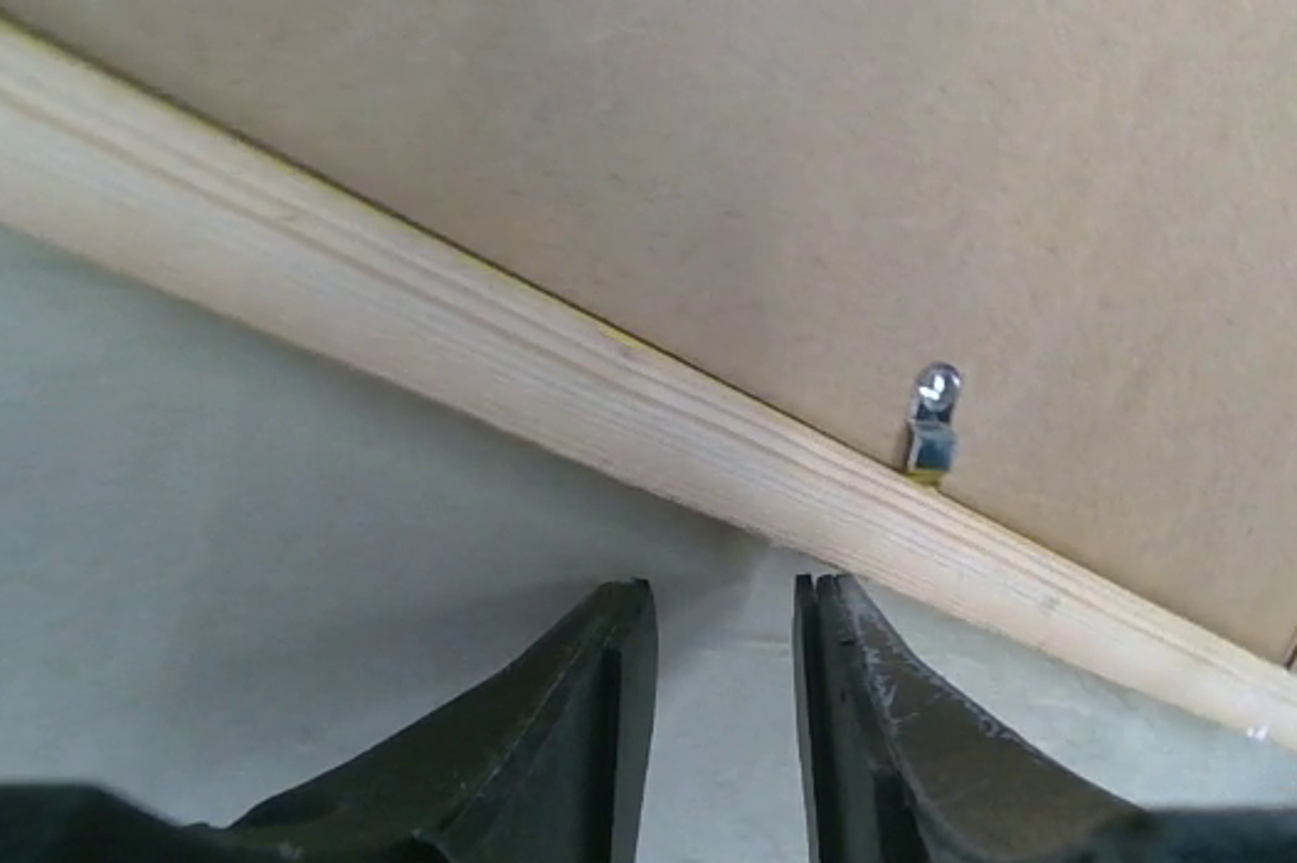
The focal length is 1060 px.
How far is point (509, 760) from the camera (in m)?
0.082
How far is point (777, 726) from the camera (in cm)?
17.1
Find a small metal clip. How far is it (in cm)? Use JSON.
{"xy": [933, 437], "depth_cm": 16.4}
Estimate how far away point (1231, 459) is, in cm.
19.9
